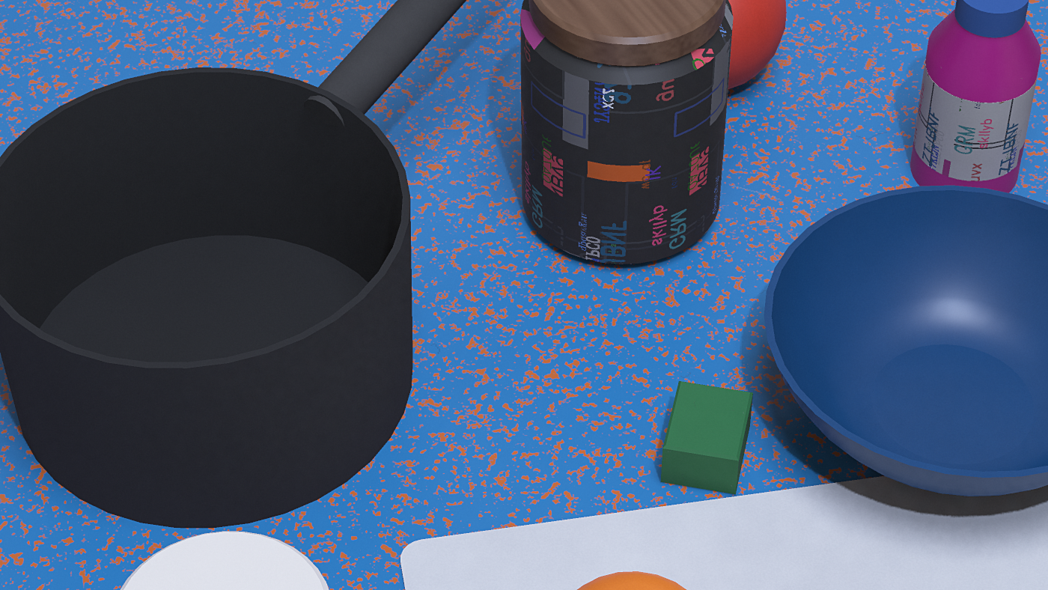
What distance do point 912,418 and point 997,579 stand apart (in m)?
0.083

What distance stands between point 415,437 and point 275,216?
0.130 m

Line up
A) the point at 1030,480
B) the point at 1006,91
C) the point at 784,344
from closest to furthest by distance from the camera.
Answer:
the point at 1030,480 < the point at 784,344 < the point at 1006,91

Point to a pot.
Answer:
(212, 270)

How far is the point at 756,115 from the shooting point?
1.118 m

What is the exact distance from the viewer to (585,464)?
970 mm

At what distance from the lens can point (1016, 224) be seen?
39.55 inches

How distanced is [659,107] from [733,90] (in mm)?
158

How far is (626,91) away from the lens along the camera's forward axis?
97.2 cm

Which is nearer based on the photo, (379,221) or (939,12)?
(379,221)

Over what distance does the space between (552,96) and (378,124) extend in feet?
0.485

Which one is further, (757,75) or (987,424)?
(757,75)

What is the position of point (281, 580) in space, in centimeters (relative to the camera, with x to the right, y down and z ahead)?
(-8.0, 9.4, 79.7)

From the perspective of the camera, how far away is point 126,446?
3.002ft

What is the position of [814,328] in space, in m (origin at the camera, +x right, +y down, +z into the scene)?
(0.119, 0.014, 0.990)

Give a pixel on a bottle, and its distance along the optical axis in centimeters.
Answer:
(976,96), 103.1 centimeters

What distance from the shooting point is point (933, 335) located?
3.314 feet

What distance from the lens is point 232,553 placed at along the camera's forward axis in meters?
0.805

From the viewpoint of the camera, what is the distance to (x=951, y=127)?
41.23 inches
